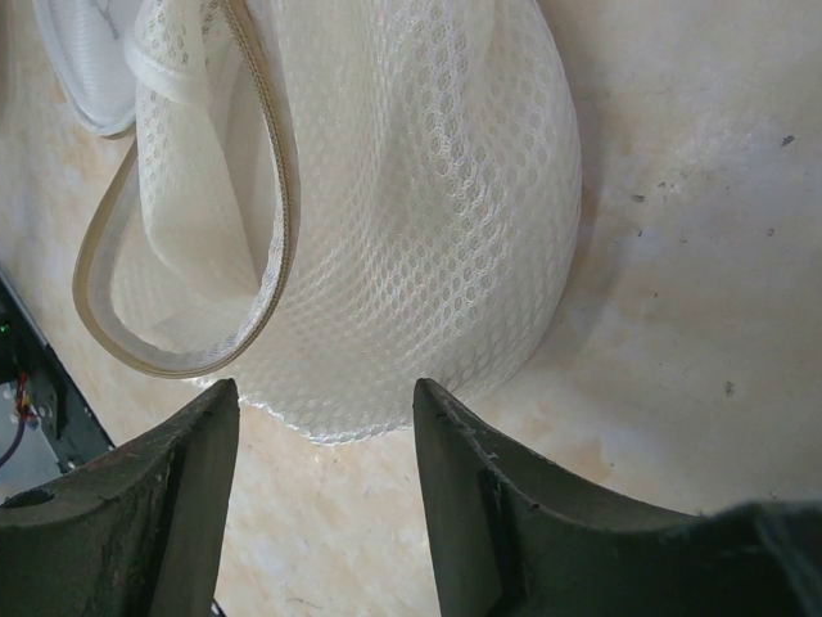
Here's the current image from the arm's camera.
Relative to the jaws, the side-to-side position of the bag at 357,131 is 0.3in right.
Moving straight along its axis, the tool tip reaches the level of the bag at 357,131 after 2.2in.
